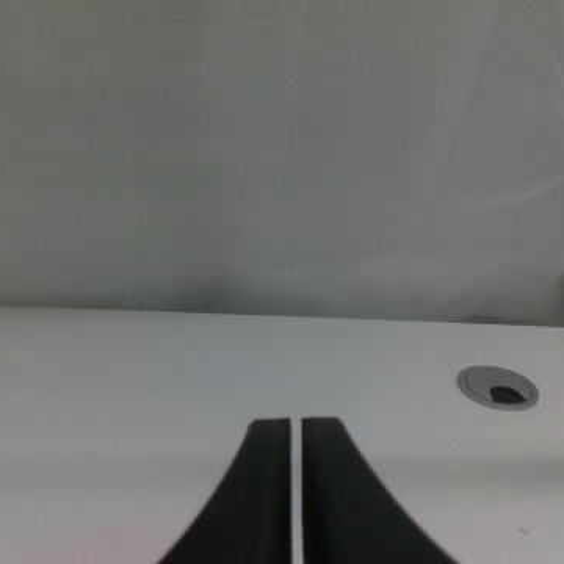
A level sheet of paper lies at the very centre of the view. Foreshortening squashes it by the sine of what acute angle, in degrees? 24°
